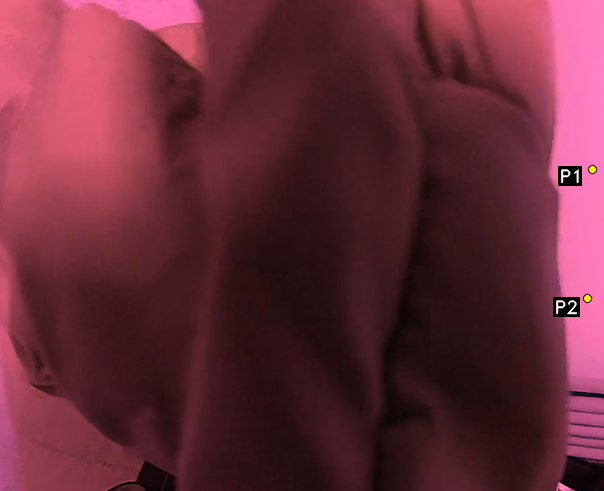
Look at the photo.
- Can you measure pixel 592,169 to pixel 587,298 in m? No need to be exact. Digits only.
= 0.34
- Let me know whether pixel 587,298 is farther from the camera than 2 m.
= nope
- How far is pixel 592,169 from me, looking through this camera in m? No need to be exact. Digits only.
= 0.98
